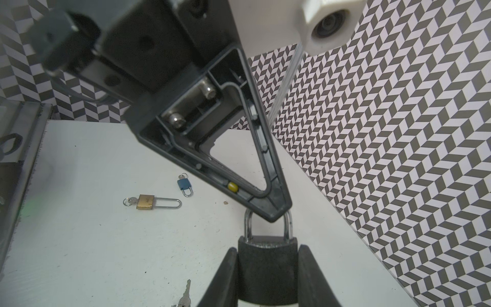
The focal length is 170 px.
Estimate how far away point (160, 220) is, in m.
0.346
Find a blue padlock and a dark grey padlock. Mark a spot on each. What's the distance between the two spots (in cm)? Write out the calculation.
Blue padlock: pixel (183, 182), depth ≈ 42.1 cm
Dark grey padlock: pixel (268, 255), depth ≈ 8.3 cm
Offset across the image ≈ 19.9 cm
Depth offset = 42.1 − 8.3 = 33.8 cm
Distance = √(offset across the image² + depth offset²) = √(19.9² + 33.8²) = 39.2 cm
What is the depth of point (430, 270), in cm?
44.5
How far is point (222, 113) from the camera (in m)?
0.098
